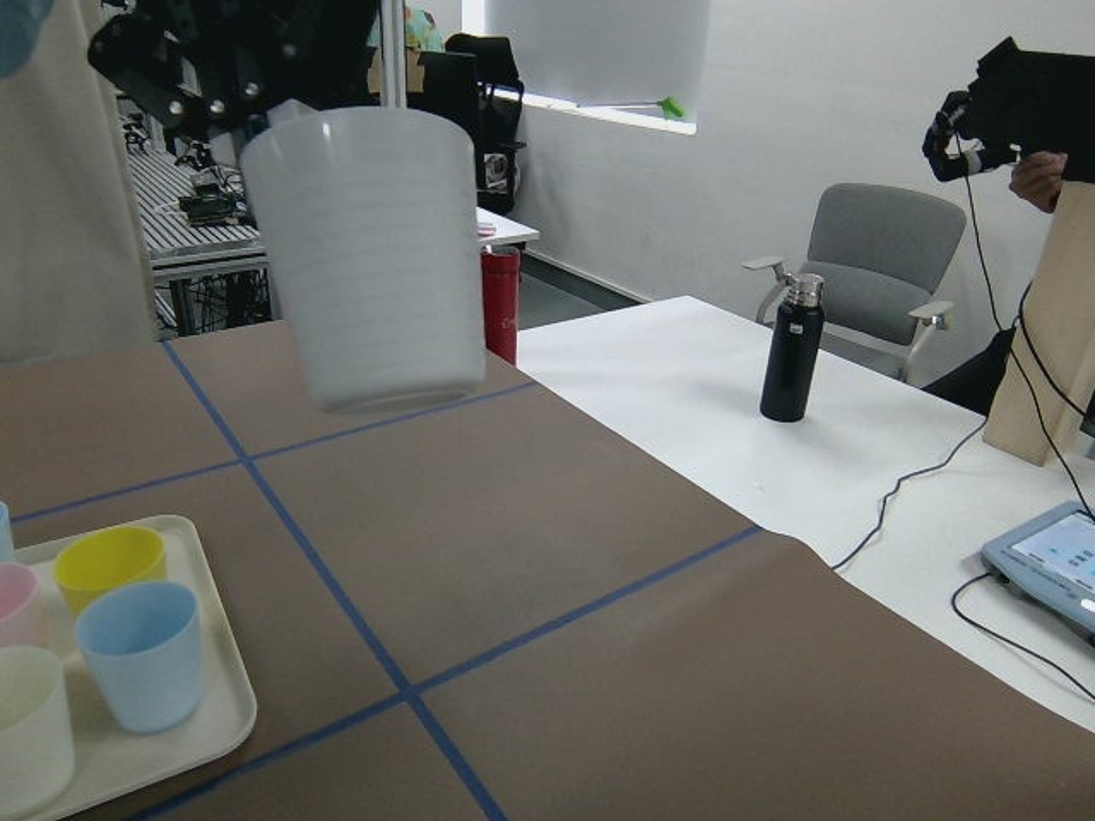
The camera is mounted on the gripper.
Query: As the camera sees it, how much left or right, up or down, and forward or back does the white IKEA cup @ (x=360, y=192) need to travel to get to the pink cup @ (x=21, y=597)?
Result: Left by 323 mm, down by 215 mm, forward by 305 mm.
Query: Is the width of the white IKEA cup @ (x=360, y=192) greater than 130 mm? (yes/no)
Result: No.
